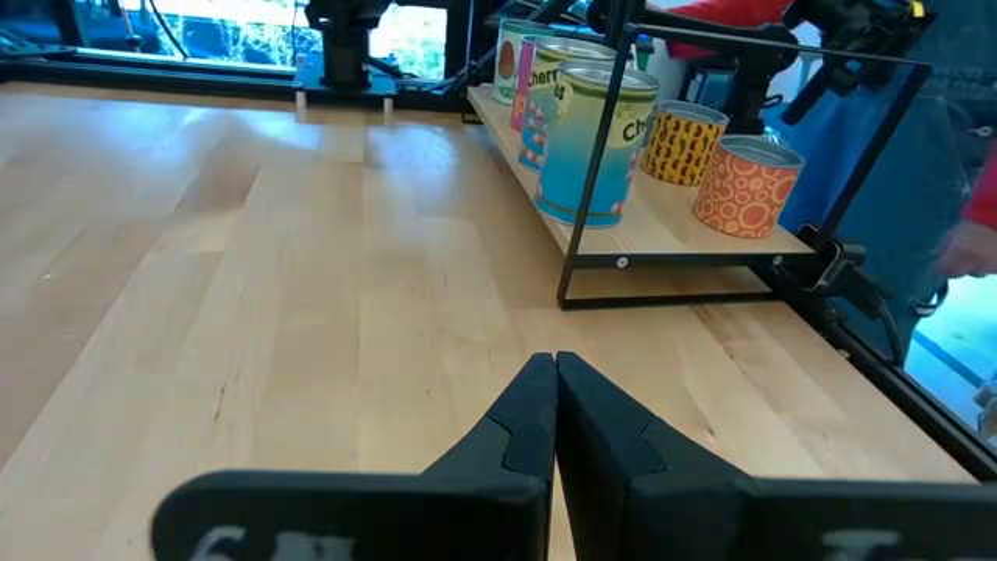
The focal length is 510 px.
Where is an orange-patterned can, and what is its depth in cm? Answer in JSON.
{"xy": [753, 170], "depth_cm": 35.9}
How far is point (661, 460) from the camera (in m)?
0.061
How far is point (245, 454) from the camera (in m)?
0.225
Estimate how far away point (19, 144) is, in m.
0.436
